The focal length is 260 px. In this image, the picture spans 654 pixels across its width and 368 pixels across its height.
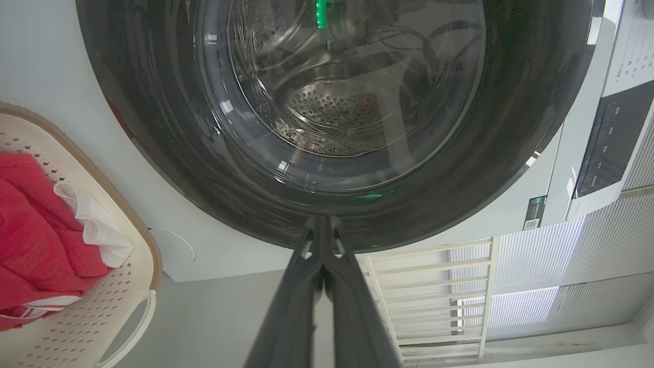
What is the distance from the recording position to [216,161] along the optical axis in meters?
0.360

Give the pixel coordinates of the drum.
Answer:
(331, 110)

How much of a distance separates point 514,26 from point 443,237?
276 mm

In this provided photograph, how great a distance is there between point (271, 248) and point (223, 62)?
0.278m

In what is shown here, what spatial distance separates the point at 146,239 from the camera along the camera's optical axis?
1.297 ft

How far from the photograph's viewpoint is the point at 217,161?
361mm

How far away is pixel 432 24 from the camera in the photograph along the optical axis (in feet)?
0.929

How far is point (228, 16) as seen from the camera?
0.947ft

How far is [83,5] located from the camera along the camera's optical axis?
0.751 ft

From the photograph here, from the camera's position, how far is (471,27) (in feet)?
0.875

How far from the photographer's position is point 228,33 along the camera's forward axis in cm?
29.9

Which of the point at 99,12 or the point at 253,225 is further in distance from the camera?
the point at 253,225

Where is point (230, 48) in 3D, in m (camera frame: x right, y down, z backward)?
(-0.112, -0.158, -0.309)

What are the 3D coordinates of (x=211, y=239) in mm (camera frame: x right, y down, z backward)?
(-197, 95, -446)

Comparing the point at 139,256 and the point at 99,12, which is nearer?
the point at 99,12

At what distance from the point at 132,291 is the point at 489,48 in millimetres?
568

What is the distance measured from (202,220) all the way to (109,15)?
287 millimetres
